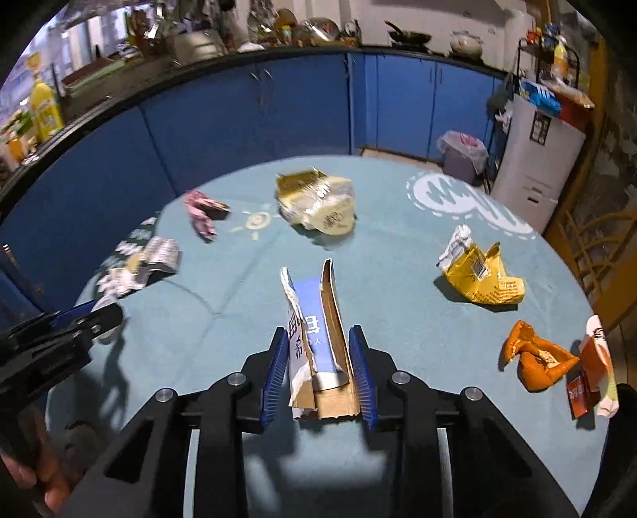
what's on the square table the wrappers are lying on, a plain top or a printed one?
the table is actually round, and its top has some white printed patterns on it.
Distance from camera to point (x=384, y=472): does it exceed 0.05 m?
Yes
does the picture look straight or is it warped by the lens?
it's warped by a wide fisheye-style lens, with dark curved corners.
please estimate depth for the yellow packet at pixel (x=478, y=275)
Approximately 0.144 m
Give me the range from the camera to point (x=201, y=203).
Approximately 0.218 m
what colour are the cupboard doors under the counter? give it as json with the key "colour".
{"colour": "blue"}
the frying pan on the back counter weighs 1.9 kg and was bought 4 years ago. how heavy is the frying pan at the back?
it weighs 1.9 kg.
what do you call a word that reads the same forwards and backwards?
it's called a palindrome.
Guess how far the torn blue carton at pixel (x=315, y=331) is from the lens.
Approximately 0.119 m
